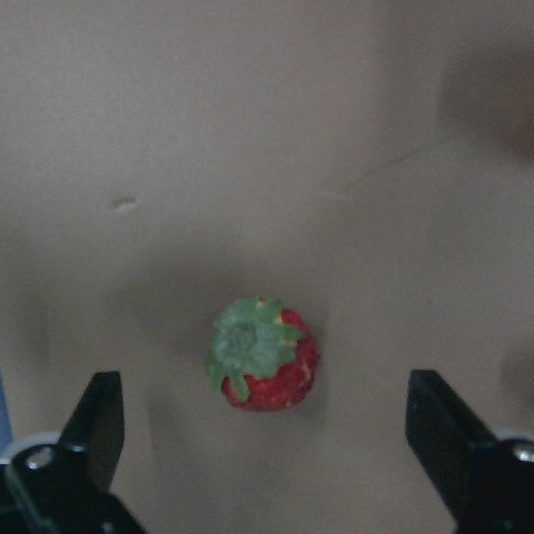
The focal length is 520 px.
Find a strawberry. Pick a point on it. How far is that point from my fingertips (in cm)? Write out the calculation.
Where the fingertips would meet: at (264, 391), depth ≈ 15.9 cm
Strawberry: at (260, 364), depth ≈ 14.2 cm
Forward = object depth − fingertip depth = 14.2 − 15.9 = -1.7 cm
Right of the fingertips ≈ -0.2 cm
Down from the fingertips ≈ -1.2 cm
Distance = √(forward² + right² + down²) = √((-1.7)² + (-0.2)² + (-1.2)²) = 2.1 cm
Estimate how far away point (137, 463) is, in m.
0.181
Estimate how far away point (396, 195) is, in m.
0.147
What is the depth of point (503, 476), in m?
0.096
